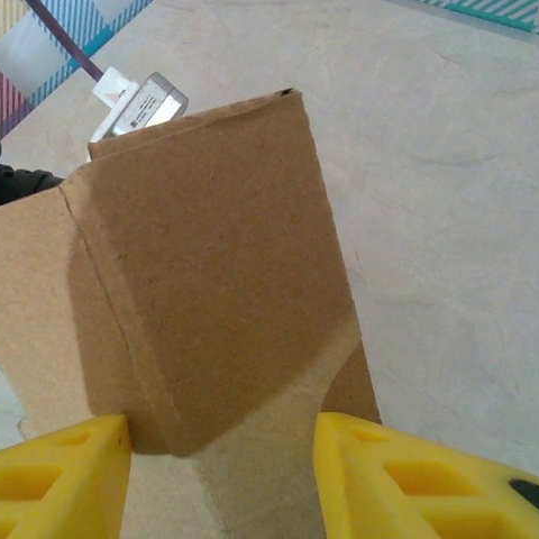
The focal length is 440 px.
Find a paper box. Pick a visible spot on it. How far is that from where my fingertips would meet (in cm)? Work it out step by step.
Where the fingertips would meet: at (220, 437), depth ≈ 9.3 cm
Paper box: at (167, 289), depth ≈ 8.3 cm
Ahead = object depth − fingertip depth = 8.3 − 9.3 = -1.0 cm
Right of the fingertips ≈ -1.0 cm
Down from the fingertips ≈ -3.2 cm
Total distance = √(ahead² + right² + down²) = √((-1.0)² + (-1.0)² + (-3.2)²) = 3.5 cm
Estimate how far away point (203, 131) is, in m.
0.081
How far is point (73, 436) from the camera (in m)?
0.081
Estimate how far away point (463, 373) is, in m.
0.302
